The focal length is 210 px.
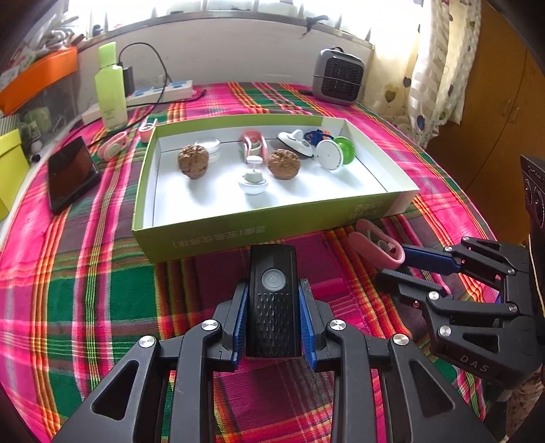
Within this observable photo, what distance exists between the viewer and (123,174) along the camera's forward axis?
0.582 feet

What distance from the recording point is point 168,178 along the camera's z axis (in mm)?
177

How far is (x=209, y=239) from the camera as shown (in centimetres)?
12.3

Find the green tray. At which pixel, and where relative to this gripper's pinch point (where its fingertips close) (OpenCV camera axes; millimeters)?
[238,234], offset (-21, -33, -1)

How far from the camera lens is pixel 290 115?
222mm

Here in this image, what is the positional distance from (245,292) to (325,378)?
7.1 centimetres

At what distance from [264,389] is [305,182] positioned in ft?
0.573

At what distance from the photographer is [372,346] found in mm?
68

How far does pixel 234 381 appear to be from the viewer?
0.092 metres

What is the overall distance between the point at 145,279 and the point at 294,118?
0.750ft

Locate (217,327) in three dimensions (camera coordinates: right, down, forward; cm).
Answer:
(-2.2, 3.9, 7.6)

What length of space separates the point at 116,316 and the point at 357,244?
179mm

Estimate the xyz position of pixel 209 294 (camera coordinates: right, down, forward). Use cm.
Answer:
(-3.9, 3.9, 12.2)

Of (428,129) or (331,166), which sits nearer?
(331,166)

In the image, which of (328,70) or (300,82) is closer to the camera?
(328,70)

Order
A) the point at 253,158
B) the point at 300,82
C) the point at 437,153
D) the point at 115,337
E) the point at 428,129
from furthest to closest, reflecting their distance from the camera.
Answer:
the point at 437,153, the point at 428,129, the point at 300,82, the point at 253,158, the point at 115,337

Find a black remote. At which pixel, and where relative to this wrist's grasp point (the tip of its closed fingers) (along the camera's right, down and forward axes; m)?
(273, 300), offset (0.001, 0.001, -0.027)

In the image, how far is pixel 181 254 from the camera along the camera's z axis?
0.415 ft

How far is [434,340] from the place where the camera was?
2.97 inches
